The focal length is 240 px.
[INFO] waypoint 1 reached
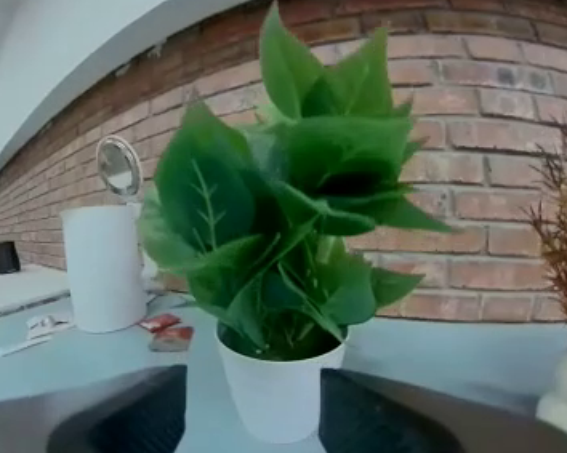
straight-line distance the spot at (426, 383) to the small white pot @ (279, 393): 7.4 inches
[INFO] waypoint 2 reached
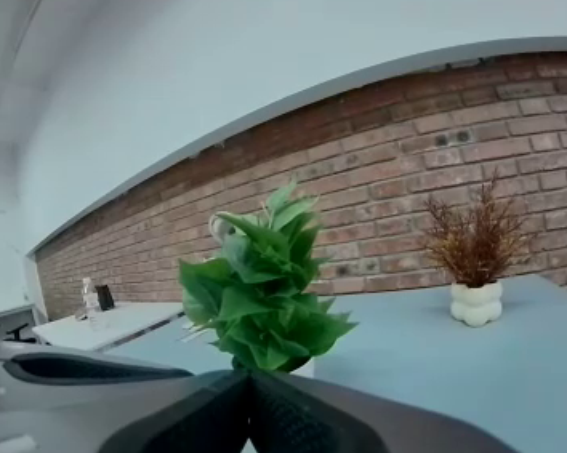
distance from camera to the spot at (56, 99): 57.9 inches
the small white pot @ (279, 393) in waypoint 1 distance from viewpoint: 5.6 inches
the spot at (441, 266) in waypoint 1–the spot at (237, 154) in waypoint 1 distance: 15.2 inches
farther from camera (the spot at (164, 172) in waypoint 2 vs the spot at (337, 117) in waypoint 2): the spot at (164, 172) in waypoint 2
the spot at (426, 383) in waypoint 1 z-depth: 8.6 inches
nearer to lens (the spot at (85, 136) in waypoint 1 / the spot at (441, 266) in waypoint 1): the spot at (441, 266) in waypoint 1
